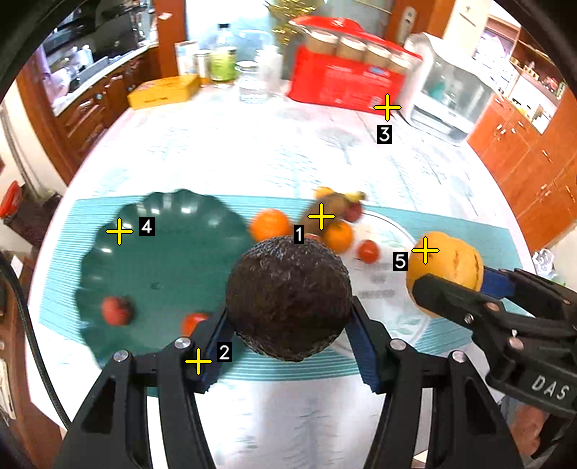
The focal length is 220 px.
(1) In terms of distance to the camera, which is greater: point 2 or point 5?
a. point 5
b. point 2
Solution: a.
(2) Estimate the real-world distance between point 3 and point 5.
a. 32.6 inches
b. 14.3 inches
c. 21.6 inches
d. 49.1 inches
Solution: c.
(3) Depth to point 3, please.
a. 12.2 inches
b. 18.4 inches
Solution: b.
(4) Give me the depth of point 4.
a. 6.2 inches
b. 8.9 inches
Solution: b.
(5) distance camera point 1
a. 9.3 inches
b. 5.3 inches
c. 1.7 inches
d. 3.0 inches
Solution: a.
